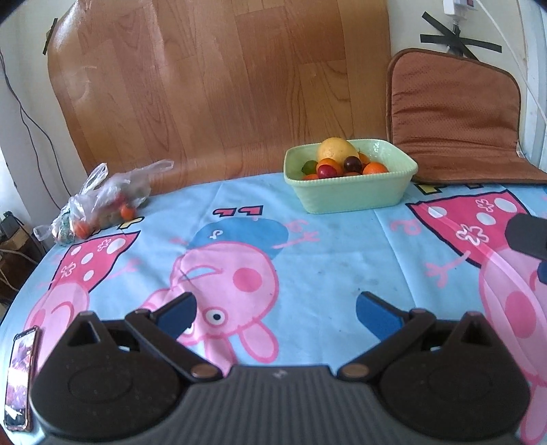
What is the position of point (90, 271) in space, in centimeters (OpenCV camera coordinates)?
(-29.2, 5.7, 31.1)

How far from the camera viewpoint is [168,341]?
0.07 m

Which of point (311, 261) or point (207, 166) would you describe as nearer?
point (311, 261)

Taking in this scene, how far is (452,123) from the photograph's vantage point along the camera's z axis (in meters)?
0.40

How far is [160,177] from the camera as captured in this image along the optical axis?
1.638 ft

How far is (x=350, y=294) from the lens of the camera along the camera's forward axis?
0.701 feet

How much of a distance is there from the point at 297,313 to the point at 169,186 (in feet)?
1.40

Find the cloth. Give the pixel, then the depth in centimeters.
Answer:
(308, 240), 28.6 centimeters

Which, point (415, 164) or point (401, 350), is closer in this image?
point (401, 350)

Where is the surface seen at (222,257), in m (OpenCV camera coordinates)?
(-0.065, 0.026, 0.286)

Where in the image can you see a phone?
(19, 380)

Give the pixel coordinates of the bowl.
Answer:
(352, 195)

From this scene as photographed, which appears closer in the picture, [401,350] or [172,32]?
[401,350]

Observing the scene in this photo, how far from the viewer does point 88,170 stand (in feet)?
1.76

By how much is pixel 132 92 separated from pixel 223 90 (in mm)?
210

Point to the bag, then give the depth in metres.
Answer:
[103,199], 0.399 metres

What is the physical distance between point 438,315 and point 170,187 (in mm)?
525

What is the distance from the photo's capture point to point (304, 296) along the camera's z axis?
22.2cm

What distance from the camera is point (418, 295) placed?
19.4 centimetres

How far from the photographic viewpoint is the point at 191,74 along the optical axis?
39.7 cm

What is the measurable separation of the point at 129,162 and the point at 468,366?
66.9 centimetres
